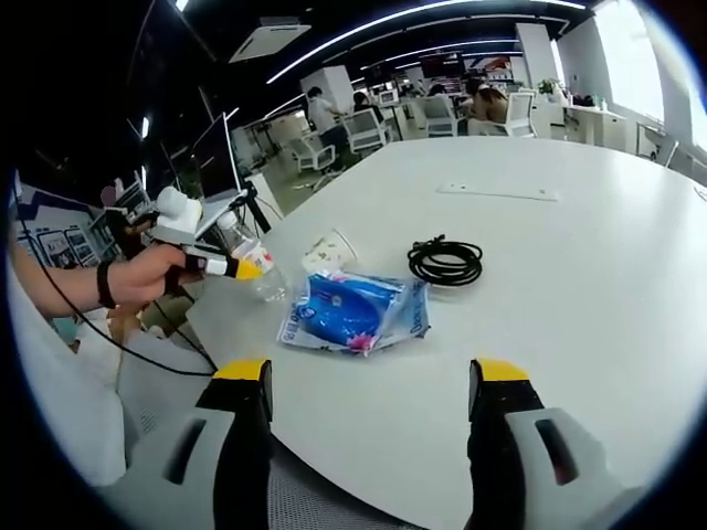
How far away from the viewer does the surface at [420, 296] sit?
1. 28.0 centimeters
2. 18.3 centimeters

1. 28.0 centimeters

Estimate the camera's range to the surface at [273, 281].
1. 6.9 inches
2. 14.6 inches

2. 14.6 inches

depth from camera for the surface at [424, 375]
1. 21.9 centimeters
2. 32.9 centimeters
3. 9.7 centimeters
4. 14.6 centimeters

1. 21.9 centimeters

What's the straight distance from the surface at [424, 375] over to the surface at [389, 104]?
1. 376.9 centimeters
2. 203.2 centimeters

1. 376.9 centimeters

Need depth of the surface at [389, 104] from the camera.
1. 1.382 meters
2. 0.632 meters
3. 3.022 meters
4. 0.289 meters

3. 3.022 meters

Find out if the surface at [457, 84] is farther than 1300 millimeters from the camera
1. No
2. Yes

2. Yes

